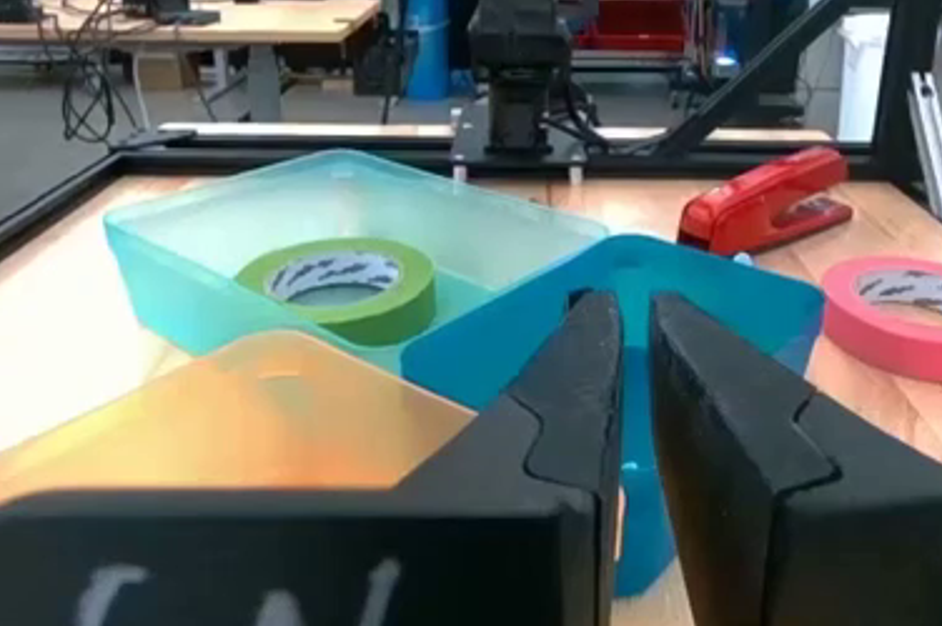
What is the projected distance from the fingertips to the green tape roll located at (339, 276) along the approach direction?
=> 370 millimetres
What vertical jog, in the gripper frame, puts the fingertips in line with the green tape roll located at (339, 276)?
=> 170 millimetres down
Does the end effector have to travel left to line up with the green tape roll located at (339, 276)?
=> yes
